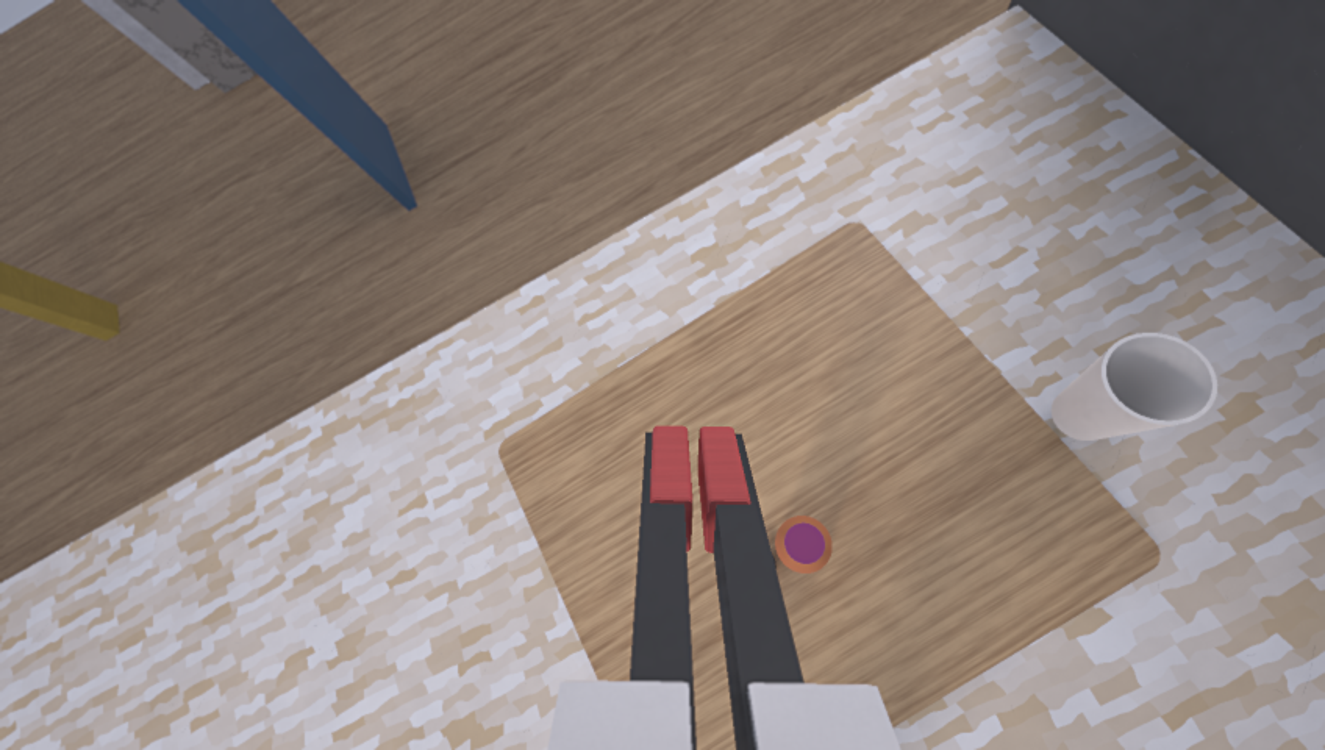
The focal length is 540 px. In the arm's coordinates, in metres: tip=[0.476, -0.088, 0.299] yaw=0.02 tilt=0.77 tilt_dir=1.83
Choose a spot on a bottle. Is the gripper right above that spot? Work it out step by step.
Bottle: at (803, 544)
Spot straight below the gripper: (757, 521)
Error right in the image ≈ 0.040 m
Error up in the image ≈ -0.022 m
Image right, in the arm's axes = (cos(yaw), sin(yaw)) = (cos(0.02), sin(0.02)) = (1.000, 0.020)
Image up, in the arm's axes = (-sin(yaw), cos(yaw)) = (-0.020, 1.000)
Move = error right × image right + error up × image up = 0.040 × (1.000, 0.020) + (-0.022) × (-0.020, 1.000) = (0.040, -0.021) m
New position = tip + move = (0.476, -0.088) + (0.040, -0.021) = (0.516, -0.109) m
Distance to move = √(0.040² + (-0.021)²) = 0.045 m
Lined up (within 0.02 m)? 0.045 ≥ 0.02, so no
